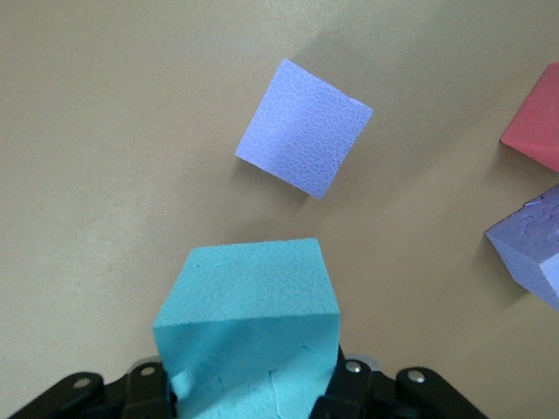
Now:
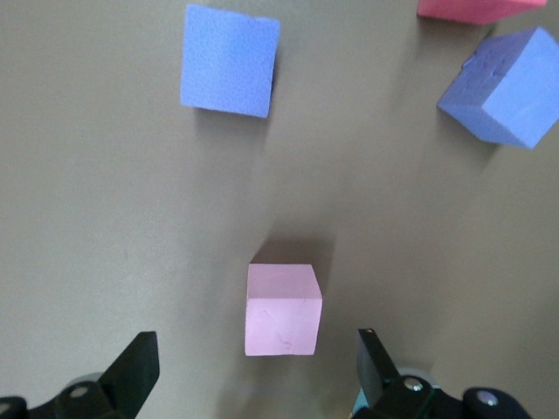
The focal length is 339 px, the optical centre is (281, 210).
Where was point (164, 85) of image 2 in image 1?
[219, 116]
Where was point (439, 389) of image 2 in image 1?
on the gripper
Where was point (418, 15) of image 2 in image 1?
[501, 142]
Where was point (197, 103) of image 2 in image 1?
[253, 160]
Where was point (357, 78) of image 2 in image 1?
[417, 180]
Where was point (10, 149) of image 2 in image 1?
[30, 121]
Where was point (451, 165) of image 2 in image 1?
[475, 294]
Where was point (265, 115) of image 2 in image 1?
[319, 197]
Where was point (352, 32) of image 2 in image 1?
[430, 134]
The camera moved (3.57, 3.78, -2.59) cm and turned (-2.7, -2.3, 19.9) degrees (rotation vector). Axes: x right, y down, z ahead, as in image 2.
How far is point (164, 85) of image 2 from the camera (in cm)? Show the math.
Same point in image 1: (219, 116)
Lens distortion: small
With the camera's turn undone = (219, 116) rotated by (2.7, 2.3, -19.9) degrees = (201, 124)
Disparity in y = 124 - 85 = 39 px
Pixels from centre = 124 - 210 = -86 px
Depth = (focal length * move down - pixels from centre * move ahead) / disparity = (339 * 3.78 - (-86) * (-2.59)) / 39 = (1281.42 - 222.74) / 39 = 1058.68 / 39 = 27.1 cm
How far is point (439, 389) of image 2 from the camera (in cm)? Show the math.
Same point in image 1: it moves with the camera, so can't triangulate
Depth ~ 10.5 cm
